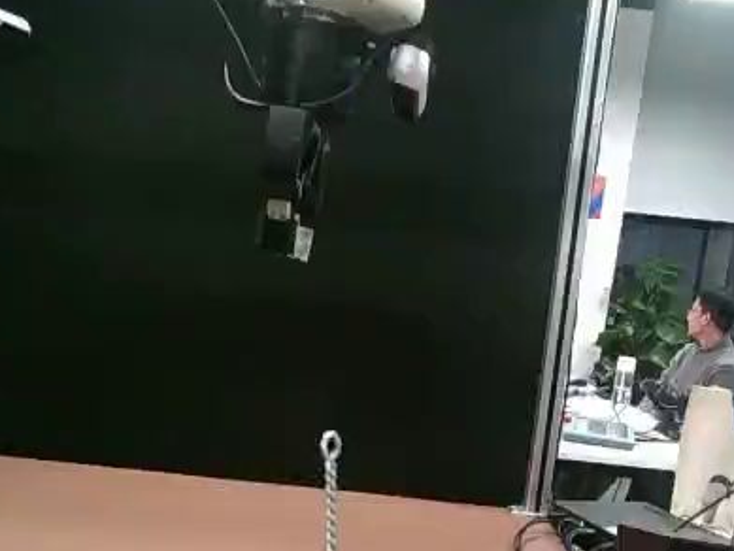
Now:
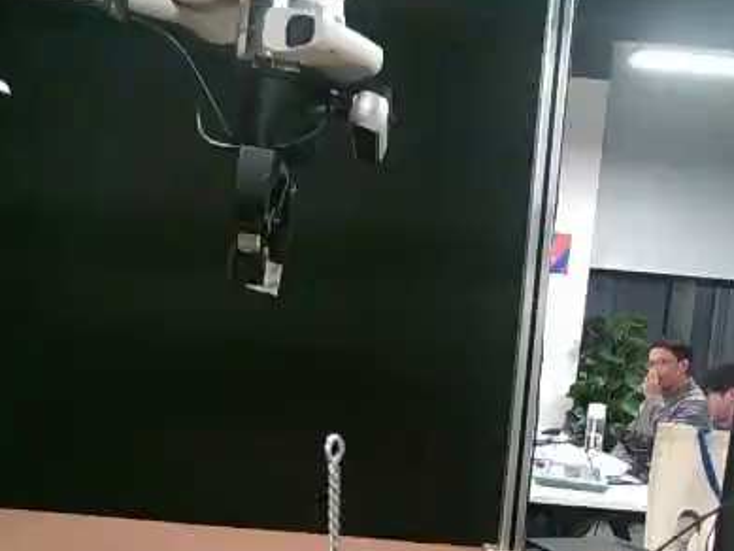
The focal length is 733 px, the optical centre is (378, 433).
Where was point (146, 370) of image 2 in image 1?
[171, 323]
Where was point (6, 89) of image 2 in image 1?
[26, 27]
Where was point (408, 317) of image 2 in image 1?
[438, 273]
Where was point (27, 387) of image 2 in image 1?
[52, 338]
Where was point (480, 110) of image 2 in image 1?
[520, 53]
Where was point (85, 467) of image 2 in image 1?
[111, 419]
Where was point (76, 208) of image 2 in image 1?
[99, 154]
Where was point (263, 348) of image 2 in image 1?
[289, 302]
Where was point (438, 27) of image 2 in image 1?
out of view
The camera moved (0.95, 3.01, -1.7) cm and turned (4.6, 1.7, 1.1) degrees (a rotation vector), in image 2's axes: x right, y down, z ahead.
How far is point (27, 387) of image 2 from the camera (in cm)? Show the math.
In image 1: (52, 338)
Lens distortion: small
With the camera's turn undone = (52, 338) rotated by (-4.6, -1.7, -1.1) degrees = (27, 403)
Disparity in y = 403 − 387 = 16 px
Pixels from centre = 403 − 433 = -30 px
Depth = (focal length × move down − pixels from centre × move ahead) / disparity = (733 × 3.01 − (-30) × (-1.7)) / 16 = (2206.33 − 51) / 16 = 2155.33 / 16 = 134.7 cm
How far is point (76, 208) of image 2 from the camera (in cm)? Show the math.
In image 1: (99, 154)
Lens distortion: small
With the camera's turn undone = (99, 154) rotated by (-4.6, -1.7, -1.1) degrees = (77, 222)
Disparity in y = 222 − 208 = 14 px
Pixels from centre = 222 − 433 = -211 px
Depth = (focal length × move down − pixels from centre × move ahead) / disparity = (733 × 3.01 − (-211) × (-1.7)) / 14 = (2206.33 − 358.7) / 14 = 1847.63 / 14 = 132.0 cm
